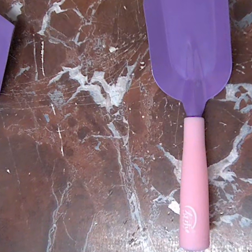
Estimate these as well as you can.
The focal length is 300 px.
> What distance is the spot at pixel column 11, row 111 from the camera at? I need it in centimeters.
35.1
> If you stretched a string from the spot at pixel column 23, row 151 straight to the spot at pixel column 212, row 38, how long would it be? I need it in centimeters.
22.8
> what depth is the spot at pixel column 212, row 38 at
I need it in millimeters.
239
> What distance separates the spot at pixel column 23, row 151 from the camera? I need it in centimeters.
34.7
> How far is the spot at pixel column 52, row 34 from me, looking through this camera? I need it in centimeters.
32.1
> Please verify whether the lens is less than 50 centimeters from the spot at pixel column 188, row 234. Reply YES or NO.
YES
